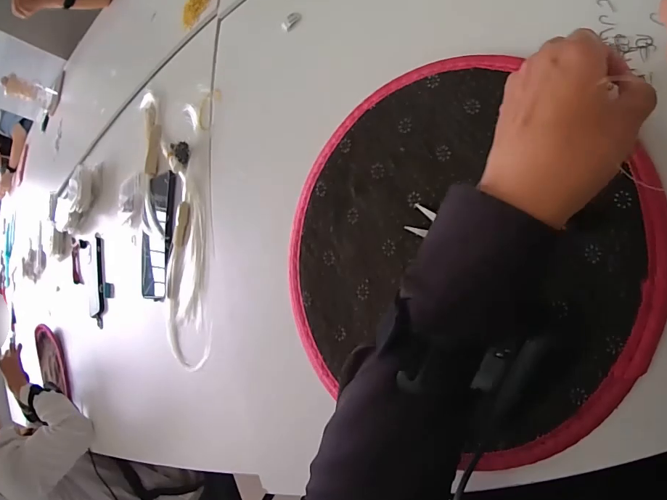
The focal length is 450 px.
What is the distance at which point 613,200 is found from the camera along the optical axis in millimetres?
229

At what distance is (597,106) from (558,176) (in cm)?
4.3

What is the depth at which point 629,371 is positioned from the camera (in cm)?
21.6

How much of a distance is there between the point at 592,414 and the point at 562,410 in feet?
0.064

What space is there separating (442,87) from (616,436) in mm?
281

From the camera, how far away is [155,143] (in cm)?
61.6

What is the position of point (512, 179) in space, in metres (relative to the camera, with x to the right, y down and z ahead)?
(0.078, -0.031, 0.183)

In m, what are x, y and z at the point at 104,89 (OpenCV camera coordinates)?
(-0.537, -0.313, 0.848)

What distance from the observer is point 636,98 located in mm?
182

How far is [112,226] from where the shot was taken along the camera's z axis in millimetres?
716

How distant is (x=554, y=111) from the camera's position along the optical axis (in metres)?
0.180

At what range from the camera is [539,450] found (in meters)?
0.245

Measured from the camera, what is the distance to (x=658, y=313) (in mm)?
209

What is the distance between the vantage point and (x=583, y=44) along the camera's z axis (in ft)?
0.598

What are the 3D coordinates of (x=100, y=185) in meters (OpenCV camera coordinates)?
(-0.471, -0.104, 0.782)

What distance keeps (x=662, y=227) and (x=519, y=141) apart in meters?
0.117
